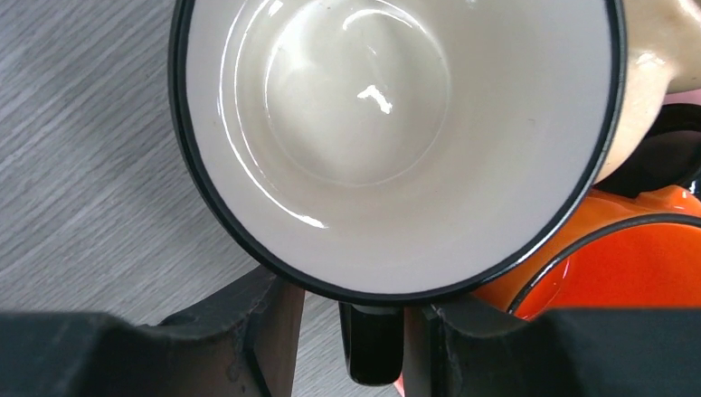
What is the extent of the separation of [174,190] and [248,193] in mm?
95

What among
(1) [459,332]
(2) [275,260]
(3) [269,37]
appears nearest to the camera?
(1) [459,332]

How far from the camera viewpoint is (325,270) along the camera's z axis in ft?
0.286

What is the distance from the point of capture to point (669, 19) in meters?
0.091

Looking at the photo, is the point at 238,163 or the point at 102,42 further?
the point at 102,42

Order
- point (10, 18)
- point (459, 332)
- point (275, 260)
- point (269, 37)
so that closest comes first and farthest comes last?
point (459, 332) < point (275, 260) < point (269, 37) < point (10, 18)

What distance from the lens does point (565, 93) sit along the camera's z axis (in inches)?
3.41

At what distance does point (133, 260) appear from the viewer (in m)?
0.176

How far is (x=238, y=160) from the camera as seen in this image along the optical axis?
9.3 cm

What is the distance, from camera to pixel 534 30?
0.292 ft

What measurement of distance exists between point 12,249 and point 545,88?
0.213 m

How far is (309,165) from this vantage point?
0.118 metres

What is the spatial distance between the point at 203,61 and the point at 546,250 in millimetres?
91

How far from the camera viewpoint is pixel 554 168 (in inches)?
3.42

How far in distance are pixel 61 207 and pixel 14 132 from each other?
34mm

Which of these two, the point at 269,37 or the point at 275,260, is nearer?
the point at 275,260

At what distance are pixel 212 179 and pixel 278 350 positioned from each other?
4.6 centimetres

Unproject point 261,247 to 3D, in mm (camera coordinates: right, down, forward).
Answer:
(-19, 10, 84)

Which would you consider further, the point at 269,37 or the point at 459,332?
the point at 269,37

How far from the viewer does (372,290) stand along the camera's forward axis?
8.6cm

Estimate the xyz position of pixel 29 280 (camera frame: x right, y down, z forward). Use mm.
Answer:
(-143, 37, 173)

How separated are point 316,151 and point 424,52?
4.4 cm

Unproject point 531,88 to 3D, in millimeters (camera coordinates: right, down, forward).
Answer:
(43, -26, 93)
